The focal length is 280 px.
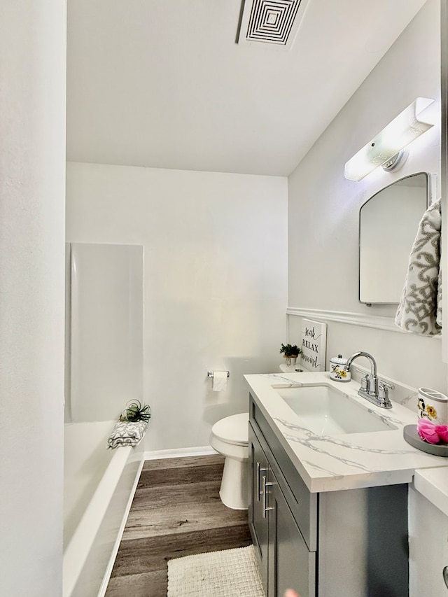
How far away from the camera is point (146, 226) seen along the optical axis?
2.29 m

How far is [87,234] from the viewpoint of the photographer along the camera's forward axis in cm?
223

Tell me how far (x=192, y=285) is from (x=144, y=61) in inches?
57.2

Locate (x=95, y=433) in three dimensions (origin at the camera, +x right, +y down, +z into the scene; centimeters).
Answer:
(-100, 105, 215)

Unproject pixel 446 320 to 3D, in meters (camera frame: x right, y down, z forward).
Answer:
(0.55, 0.05, 0.69)

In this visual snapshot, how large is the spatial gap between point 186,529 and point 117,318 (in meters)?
1.48

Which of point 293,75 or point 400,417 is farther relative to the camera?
point 293,75

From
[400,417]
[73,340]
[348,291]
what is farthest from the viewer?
[73,340]

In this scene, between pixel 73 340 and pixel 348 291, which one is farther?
pixel 73 340

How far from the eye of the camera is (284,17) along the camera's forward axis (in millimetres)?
1060

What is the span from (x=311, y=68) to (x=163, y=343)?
78.4 inches

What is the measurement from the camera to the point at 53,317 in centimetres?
62

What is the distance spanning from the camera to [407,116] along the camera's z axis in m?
1.03

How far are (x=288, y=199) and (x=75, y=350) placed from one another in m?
2.20

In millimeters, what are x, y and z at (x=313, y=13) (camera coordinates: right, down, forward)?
(342, -1084, 1053)

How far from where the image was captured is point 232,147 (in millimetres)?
1994

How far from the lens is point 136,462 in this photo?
2002mm

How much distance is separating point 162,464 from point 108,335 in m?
1.12

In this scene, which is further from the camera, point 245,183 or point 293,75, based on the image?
point 245,183

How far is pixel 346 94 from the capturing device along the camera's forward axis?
1469 millimetres

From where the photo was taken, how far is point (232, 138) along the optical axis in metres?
1.89

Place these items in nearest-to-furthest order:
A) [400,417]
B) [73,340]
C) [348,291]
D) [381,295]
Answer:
[400,417]
[381,295]
[348,291]
[73,340]

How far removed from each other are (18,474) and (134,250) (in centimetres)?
195
